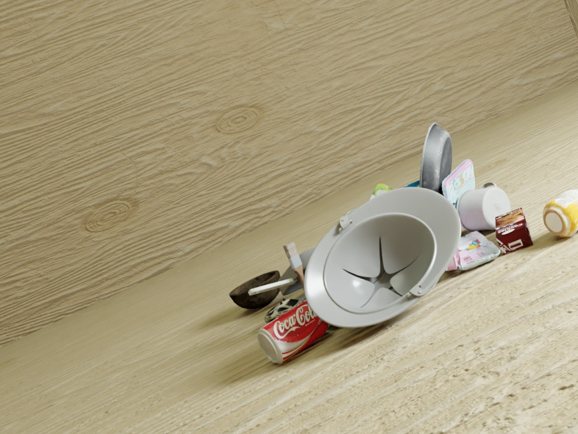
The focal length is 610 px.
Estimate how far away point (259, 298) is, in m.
1.342
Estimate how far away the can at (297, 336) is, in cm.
95.9
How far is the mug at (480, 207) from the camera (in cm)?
117.5
